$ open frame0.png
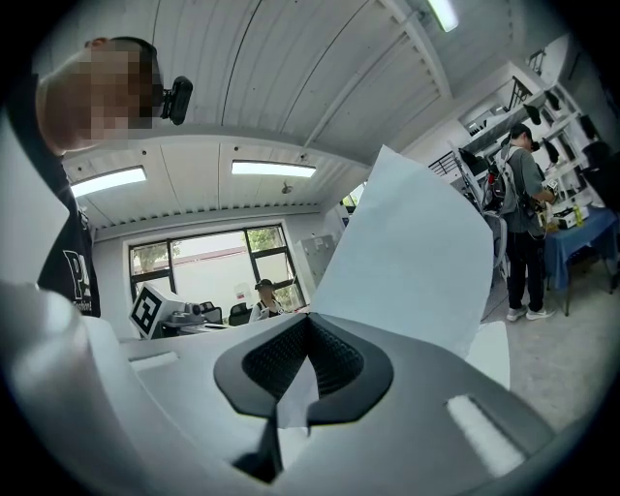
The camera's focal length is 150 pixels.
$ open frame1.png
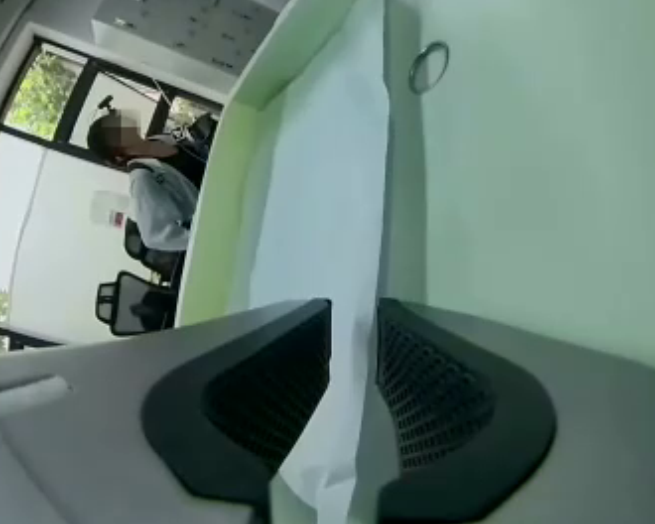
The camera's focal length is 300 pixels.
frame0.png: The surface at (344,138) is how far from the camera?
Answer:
roughly 2.01 m
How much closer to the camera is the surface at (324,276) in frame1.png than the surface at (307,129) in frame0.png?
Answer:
1.53 m
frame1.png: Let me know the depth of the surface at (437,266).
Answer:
roughly 0.11 m
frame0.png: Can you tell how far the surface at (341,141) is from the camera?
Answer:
roughly 2.08 m
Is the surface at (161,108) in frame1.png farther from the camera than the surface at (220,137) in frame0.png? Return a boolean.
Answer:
true
